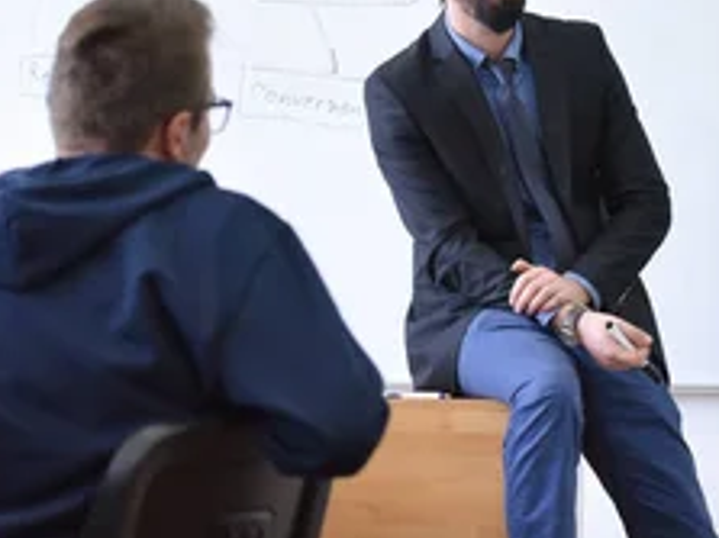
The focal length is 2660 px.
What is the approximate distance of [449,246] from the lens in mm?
4432

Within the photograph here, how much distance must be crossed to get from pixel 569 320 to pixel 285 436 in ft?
5.37

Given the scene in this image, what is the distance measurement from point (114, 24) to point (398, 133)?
1.57 m

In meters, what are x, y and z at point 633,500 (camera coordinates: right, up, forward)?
(0.45, -0.38, 4.32)

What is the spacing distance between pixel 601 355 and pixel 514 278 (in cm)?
21

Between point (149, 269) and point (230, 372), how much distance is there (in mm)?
146

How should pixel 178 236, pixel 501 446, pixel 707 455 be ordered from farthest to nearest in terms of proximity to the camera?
pixel 707 455
pixel 501 446
pixel 178 236

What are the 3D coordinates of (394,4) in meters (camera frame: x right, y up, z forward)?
(0.08, 0.57, 5.70)

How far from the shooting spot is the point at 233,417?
111 inches

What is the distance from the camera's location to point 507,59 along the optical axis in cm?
458

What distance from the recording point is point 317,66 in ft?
18.8

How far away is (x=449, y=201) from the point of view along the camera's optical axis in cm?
449

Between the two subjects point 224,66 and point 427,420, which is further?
point 224,66

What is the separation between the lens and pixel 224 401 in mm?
2843

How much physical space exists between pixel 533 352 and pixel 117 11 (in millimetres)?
1454

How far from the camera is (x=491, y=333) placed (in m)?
4.35

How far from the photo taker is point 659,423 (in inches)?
171

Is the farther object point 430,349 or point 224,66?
point 224,66

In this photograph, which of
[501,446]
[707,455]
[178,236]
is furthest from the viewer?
[707,455]

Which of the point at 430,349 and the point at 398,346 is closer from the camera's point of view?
the point at 430,349

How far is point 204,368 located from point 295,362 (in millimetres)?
102

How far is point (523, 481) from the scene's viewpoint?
13.7ft

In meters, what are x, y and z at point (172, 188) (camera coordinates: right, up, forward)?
(-0.20, 0.09, 2.86)
